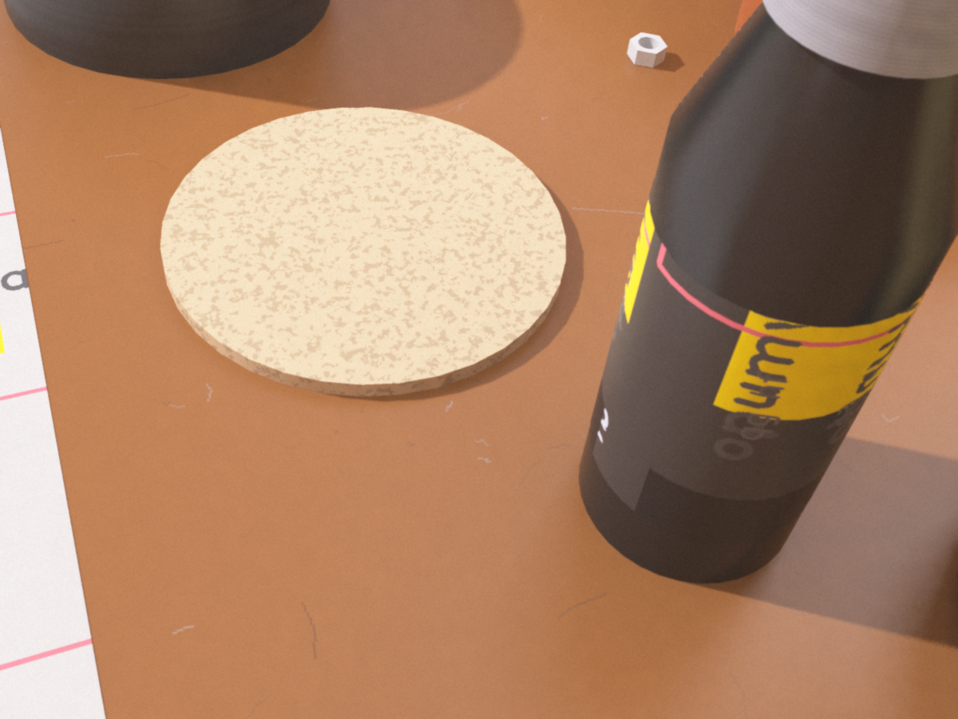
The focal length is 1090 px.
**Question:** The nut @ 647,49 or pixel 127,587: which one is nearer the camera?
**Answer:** pixel 127,587

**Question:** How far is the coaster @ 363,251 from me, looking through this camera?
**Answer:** approx. 10.0 inches

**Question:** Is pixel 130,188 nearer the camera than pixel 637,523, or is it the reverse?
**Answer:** pixel 637,523

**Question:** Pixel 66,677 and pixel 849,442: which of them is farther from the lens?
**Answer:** pixel 849,442

